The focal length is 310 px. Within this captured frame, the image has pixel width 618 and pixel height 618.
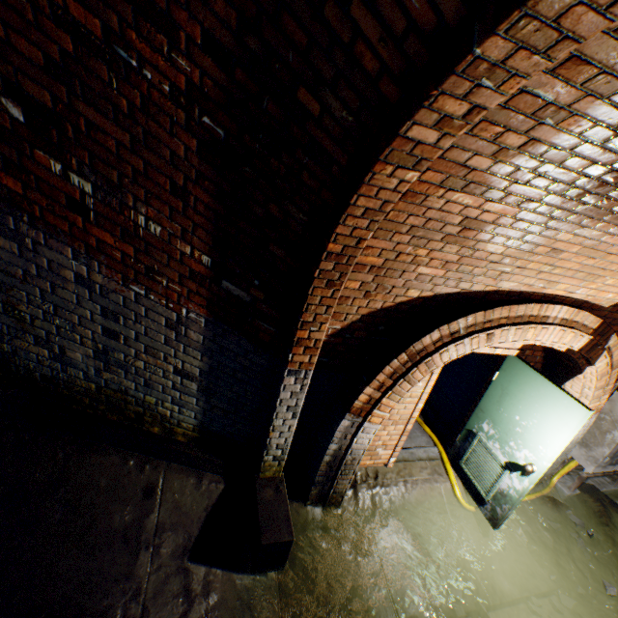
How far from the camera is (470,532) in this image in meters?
4.27

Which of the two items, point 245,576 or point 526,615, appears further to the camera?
point 526,615

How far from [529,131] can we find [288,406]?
274 centimetres

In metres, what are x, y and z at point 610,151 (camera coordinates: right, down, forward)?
(1.51, -0.79, 1.55)

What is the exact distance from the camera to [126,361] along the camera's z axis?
2.70 metres

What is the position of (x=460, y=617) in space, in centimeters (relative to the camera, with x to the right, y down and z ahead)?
(168, 344, 345)

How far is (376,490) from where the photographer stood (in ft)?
13.8

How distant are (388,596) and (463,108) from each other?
15.0 feet

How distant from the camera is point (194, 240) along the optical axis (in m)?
2.30

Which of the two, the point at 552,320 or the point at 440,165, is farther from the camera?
the point at 552,320

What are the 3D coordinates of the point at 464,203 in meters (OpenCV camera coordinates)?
(1.03, -0.70, 2.04)

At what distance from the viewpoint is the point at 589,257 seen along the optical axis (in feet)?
8.91

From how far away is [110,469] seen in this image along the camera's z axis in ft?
9.30

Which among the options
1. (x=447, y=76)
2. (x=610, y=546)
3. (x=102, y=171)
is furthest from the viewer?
(x=610, y=546)

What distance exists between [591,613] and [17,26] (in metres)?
7.41

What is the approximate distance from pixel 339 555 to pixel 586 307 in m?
4.03

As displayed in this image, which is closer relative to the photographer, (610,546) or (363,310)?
(363,310)

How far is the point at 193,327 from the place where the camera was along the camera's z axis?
2684 millimetres

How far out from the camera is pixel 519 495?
3832 millimetres

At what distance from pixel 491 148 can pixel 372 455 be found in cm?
407

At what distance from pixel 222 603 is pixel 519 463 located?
3661 millimetres

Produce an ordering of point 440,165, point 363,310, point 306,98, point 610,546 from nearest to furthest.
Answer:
point 306,98 → point 440,165 → point 363,310 → point 610,546

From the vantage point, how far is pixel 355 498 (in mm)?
4066
